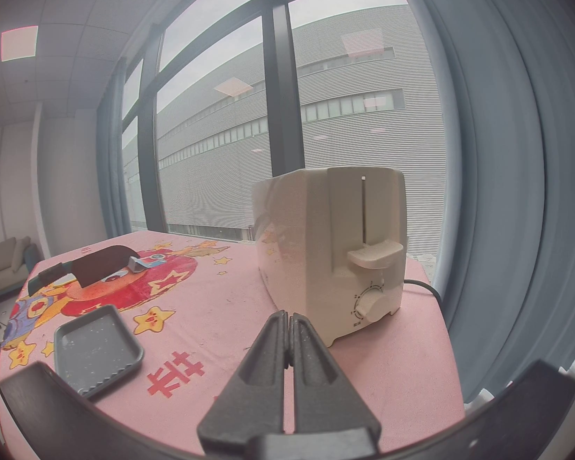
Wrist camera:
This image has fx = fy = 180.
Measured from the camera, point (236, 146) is 35.8 in away.
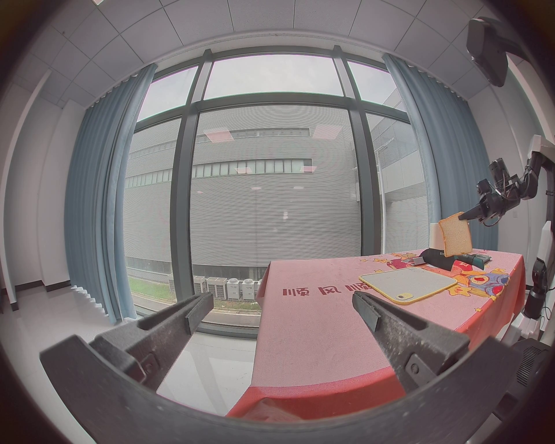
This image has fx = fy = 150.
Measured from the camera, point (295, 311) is 10.5 in away.
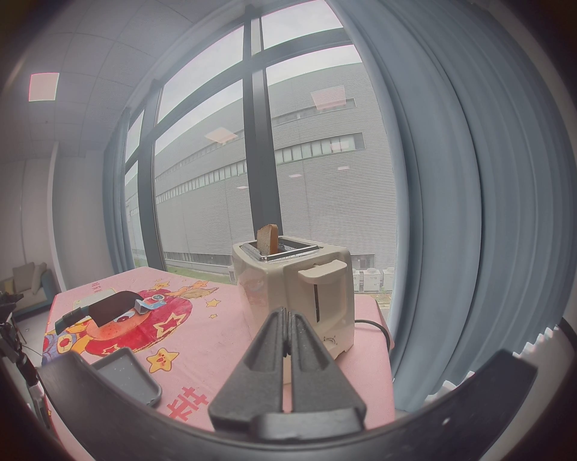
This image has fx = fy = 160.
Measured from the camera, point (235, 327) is 10.4 in away.
